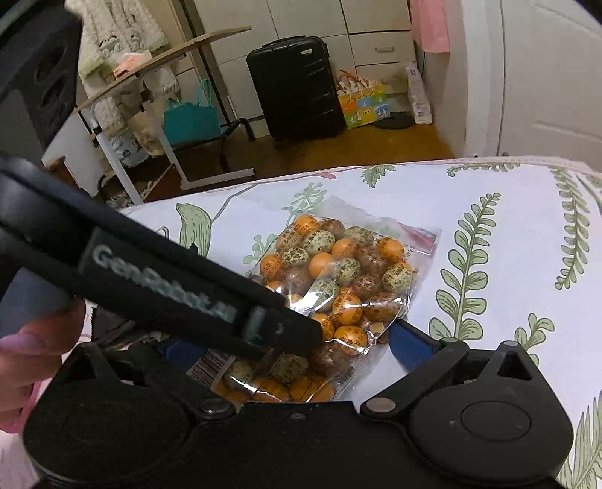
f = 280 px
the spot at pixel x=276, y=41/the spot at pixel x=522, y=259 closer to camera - the spot at pixel x=522, y=259
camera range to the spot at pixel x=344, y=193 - 9.5 inches
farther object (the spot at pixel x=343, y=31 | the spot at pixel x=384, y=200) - the spot at pixel x=343, y=31
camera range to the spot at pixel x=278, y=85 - 43.4 inches
